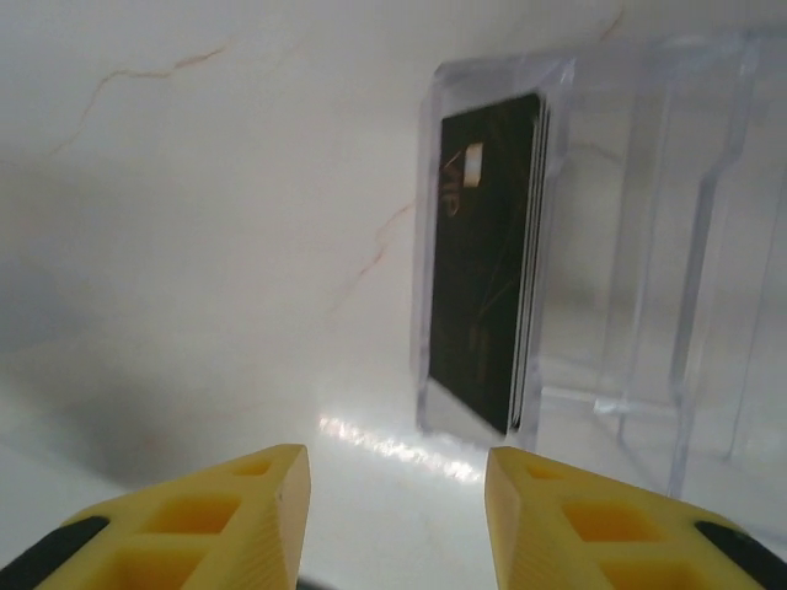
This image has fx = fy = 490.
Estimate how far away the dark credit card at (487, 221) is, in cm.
14.0
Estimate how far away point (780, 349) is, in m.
0.145
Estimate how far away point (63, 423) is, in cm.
28.2
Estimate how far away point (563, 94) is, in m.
0.155
